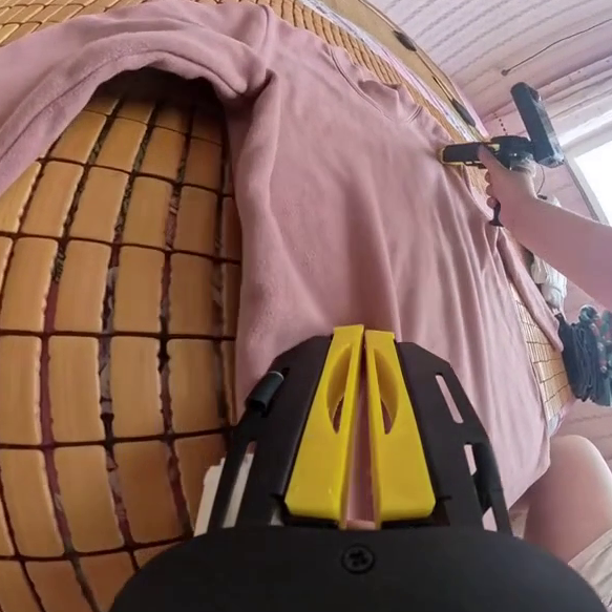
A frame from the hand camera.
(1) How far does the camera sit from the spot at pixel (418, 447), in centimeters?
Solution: Depth: 6.7 cm.
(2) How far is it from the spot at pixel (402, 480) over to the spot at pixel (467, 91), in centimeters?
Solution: About 245.5 cm, straight-line.
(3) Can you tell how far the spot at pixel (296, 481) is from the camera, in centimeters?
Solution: The spot at pixel (296, 481) sits about 6.4 cm away.
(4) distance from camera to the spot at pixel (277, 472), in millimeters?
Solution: I'd say 66 mm.
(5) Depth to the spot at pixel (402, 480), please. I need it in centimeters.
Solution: Roughly 6.0 cm.
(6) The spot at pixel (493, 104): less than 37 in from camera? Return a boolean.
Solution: false
